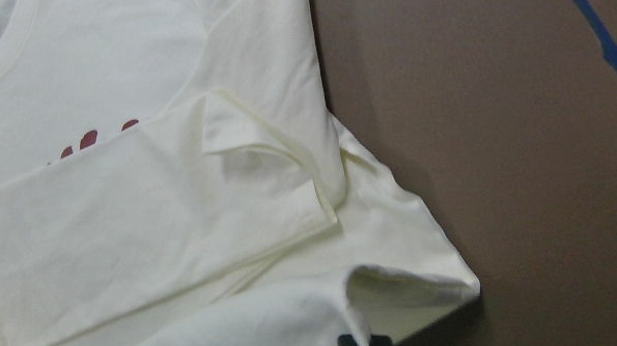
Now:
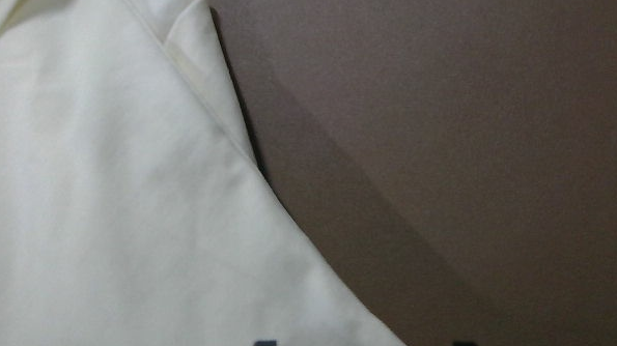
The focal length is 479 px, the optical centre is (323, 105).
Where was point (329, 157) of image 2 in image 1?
[357, 35]
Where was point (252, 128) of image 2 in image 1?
[318, 12]
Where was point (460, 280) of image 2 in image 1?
[413, 109]
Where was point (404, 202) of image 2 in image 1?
[393, 65]
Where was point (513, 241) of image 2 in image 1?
[445, 94]
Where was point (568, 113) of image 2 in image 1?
[493, 30]
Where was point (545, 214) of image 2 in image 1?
[466, 83]
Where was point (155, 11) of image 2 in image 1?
out of view
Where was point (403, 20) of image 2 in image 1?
out of view
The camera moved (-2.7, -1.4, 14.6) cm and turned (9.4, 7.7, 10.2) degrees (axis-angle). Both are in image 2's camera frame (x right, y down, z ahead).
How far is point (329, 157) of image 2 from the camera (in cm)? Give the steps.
Same point in image 1: (357, 35)
Lens distortion: small
With the camera's turn undone = (357, 35) rotated by (-9.4, -7.7, -10.2) degrees = (287, 115)
Parallax in x = 287 - 329 = -42 px
Pixels from centre = 287 - 323 = -36 px
Depth = (focal length * move right - pixels from centre * move ahead) / parallax = (479 * (-2.7) - (-36) * 14.6) / (-42) = (-1293.3 - (-525.6)) / (-42) = -767.7 / (-42) = 18.3 cm
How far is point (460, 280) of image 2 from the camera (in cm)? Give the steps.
Same point in image 1: (413, 109)
Lens distortion: small
With the camera's turn undone = (413, 109) rotated by (-9.4, -7.7, -10.2) degrees = (355, 177)
Parallax in x = 355 - 460 = -105 px
Pixels from centre = 355 - 323 = 32 px
Depth = (focal length * move right - pixels from centre * move ahead) / parallax = (479 * (-2.7) - 32 * 14.6) / (-105) = (-1293.3 - 467.2) / (-105) = -1760.5 / (-105) = 16.8 cm
